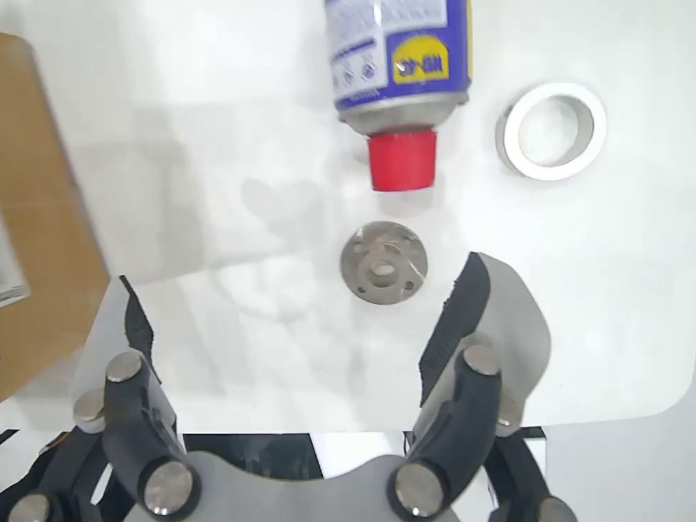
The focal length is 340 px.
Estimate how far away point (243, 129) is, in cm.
23.5
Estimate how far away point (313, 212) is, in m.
0.241
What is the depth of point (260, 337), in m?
0.286
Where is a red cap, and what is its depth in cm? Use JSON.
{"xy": [402, 160], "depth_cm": 16.8}
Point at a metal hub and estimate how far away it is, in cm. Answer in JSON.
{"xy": [383, 263], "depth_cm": 22.8}
